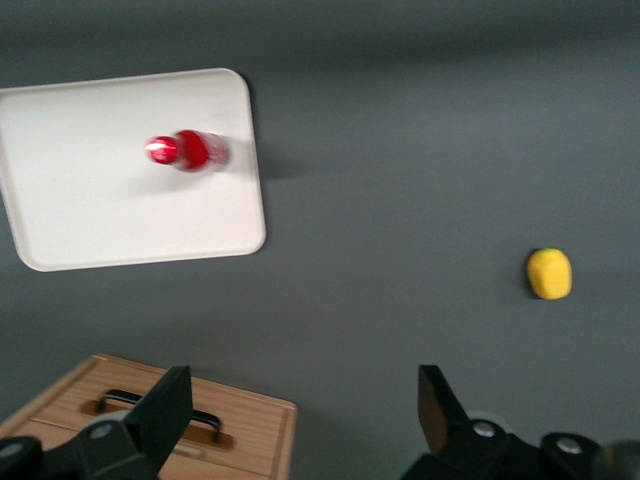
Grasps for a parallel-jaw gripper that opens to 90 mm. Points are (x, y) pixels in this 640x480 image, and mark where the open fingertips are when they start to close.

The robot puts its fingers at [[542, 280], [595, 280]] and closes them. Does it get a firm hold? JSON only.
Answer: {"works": false, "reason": "finger_hits_object"}

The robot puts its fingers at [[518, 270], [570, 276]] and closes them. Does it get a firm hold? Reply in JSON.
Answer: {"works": true}

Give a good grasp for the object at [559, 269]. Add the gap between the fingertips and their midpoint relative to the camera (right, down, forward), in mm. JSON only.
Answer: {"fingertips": [[517, 276], [571, 263]], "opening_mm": 85, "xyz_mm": [338, 45, 588]}

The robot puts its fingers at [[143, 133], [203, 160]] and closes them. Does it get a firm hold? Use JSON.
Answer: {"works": true}

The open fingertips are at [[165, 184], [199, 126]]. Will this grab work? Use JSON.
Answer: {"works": true}

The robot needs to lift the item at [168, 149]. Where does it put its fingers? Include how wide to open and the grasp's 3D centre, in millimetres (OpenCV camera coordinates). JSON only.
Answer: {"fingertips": [[180, 128], [180, 175]], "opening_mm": 50, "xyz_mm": [-154, -95, 411]}

